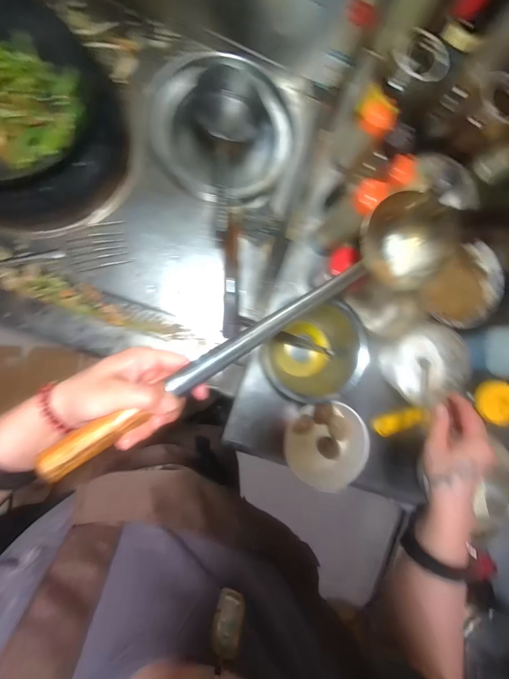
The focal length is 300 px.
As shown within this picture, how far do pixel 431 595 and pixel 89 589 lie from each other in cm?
37.3

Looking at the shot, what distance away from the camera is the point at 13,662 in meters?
0.14

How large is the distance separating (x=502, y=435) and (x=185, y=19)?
1.44m

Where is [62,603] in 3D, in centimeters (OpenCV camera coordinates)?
(-11.1, 15.2, 17.1)

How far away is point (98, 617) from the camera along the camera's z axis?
0.17 m

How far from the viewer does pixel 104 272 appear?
0.66 m

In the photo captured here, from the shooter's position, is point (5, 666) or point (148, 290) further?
point (148, 290)

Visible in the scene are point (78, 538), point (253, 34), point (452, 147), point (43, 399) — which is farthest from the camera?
point (253, 34)

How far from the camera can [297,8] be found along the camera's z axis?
71.3 cm

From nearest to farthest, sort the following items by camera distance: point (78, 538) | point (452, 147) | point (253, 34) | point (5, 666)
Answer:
point (5, 666), point (78, 538), point (452, 147), point (253, 34)

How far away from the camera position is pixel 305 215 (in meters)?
0.65

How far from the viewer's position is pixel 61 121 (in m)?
0.58

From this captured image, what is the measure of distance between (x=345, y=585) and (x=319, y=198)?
5.977 ft

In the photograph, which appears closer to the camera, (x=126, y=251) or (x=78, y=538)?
(x=78, y=538)

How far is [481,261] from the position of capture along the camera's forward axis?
635mm

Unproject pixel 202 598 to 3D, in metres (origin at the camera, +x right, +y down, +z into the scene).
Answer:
(-0.035, 0.177, 0.202)

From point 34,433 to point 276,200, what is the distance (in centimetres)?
67.4

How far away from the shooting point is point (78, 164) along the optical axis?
56.3 centimetres

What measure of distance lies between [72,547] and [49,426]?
0.10m

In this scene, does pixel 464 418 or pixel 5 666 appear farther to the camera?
pixel 464 418

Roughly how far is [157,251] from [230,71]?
0.39 meters

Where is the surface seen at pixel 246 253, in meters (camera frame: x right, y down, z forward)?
(-0.022, -0.226, 0.775)

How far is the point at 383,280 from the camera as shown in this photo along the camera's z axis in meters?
0.40
